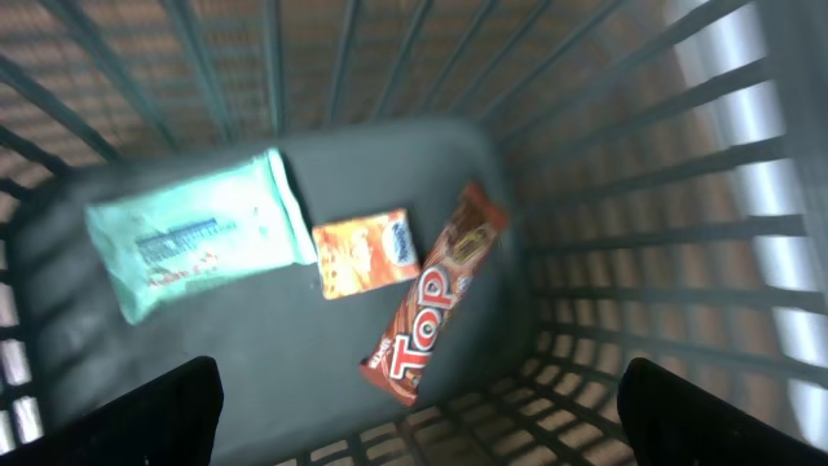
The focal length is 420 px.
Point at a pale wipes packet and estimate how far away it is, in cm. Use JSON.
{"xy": [194, 246], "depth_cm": 28.3}
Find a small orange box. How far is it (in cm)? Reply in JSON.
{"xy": [366, 254], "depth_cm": 31.1}
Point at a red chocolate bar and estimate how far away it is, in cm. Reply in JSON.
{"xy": [434, 297], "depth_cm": 33.8}
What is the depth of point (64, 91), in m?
0.194
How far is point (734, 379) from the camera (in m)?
0.223
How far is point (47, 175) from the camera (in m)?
0.263
